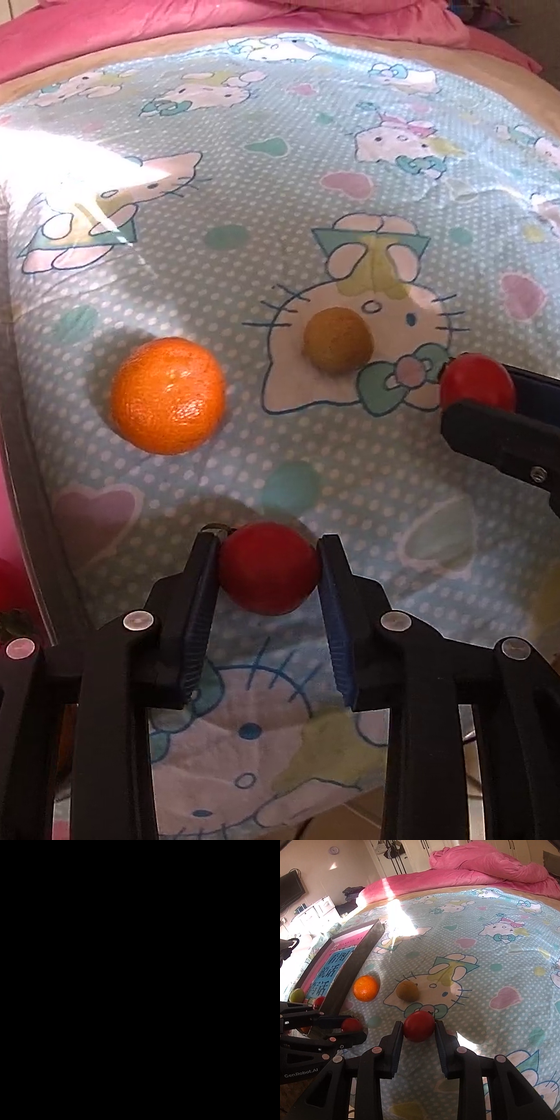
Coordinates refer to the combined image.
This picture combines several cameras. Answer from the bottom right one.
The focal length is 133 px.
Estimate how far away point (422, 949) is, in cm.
22.0
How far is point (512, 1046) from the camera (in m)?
0.089
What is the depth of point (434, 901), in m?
0.375
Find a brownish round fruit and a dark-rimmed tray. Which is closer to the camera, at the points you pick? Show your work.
Brownish round fruit: pixel (407, 991), depth ≈ 15.9 cm
Dark-rimmed tray: pixel (361, 956), depth ≈ 24.1 cm
Comparison: 15.9 < 24.1
Answer: brownish round fruit
